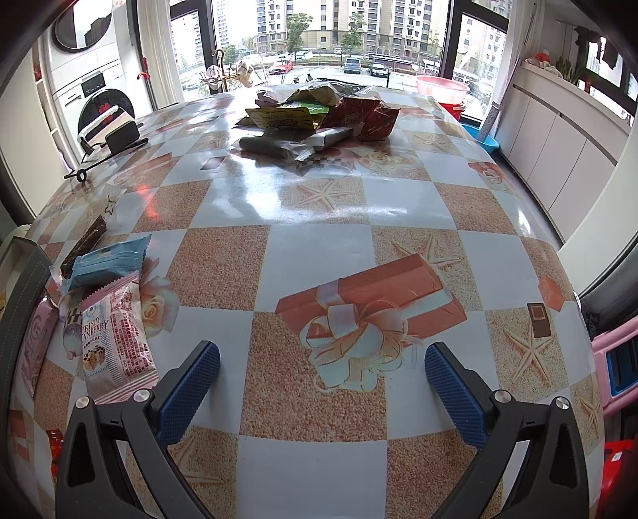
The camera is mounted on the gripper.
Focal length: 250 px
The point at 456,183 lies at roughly 192 millimetres from the camera.
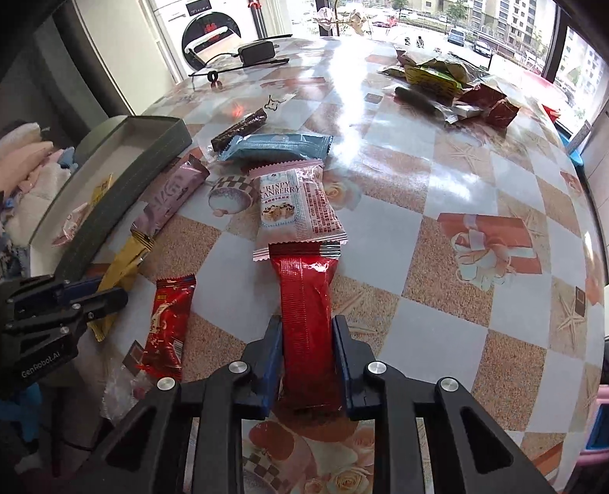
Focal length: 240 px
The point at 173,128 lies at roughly 206 millimetres from the camera.
